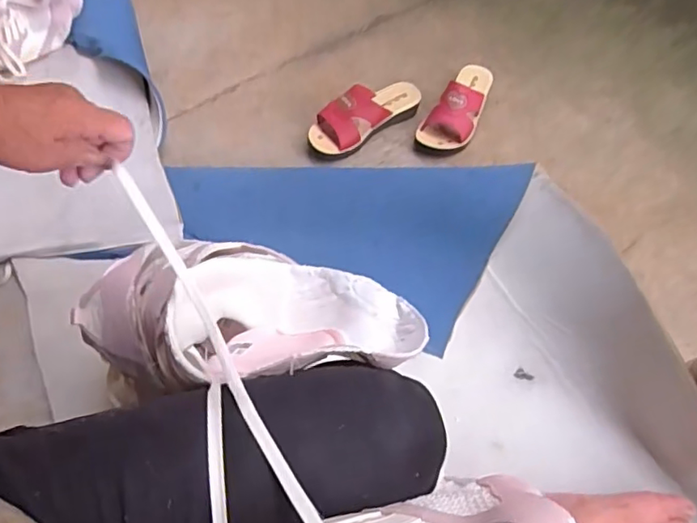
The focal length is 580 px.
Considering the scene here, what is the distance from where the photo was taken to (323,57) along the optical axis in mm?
1113

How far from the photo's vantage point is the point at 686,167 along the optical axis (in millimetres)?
1042

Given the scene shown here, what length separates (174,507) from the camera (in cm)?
33.3

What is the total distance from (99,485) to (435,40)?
1.026 meters

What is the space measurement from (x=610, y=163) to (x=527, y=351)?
423 mm

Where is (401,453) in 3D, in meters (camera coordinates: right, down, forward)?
(0.035, 0.126, 0.378)

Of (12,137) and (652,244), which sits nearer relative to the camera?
(12,137)

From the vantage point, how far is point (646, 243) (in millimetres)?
947

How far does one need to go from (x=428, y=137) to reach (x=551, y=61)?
0.347 m

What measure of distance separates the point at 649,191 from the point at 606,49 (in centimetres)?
36.3

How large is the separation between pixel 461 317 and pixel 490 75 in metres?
0.485

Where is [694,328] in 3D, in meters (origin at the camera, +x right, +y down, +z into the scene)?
(0.504, 0.098, 0.842)

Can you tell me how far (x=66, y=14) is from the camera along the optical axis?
3.307 ft

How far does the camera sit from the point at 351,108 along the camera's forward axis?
962 mm

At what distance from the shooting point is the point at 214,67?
109.2 cm

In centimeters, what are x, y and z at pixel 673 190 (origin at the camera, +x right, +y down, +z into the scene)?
(56.4, -12.2, 101.0)

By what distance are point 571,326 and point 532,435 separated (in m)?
0.166

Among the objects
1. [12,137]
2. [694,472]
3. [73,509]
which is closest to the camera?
[73,509]

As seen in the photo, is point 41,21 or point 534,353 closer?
point 534,353

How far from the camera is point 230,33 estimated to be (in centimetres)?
111.4

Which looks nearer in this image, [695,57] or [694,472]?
[694,472]

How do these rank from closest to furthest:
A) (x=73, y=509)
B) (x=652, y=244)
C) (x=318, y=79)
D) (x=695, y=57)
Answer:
1. (x=73, y=509)
2. (x=652, y=244)
3. (x=318, y=79)
4. (x=695, y=57)

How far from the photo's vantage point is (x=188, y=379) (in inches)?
16.26
